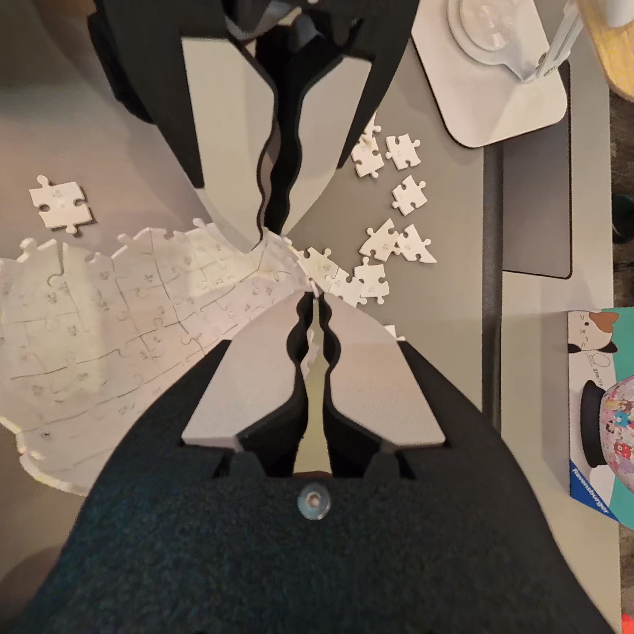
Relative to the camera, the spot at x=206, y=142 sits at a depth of 3.4in.
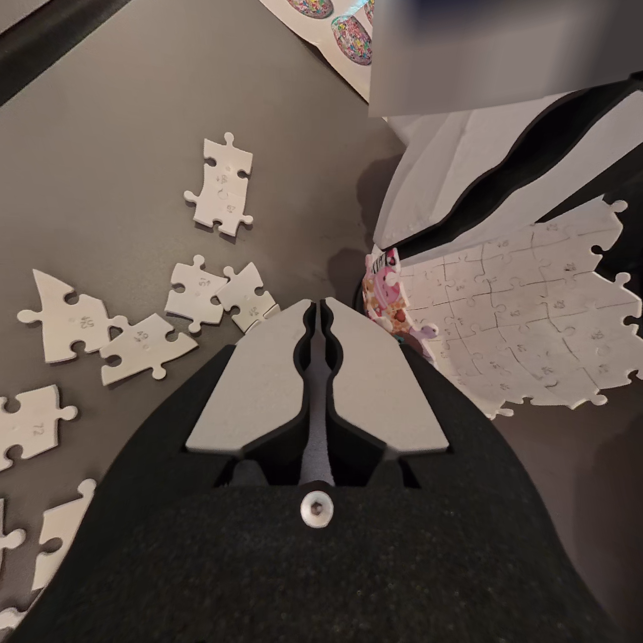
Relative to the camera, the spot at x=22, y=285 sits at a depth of 4.7in.
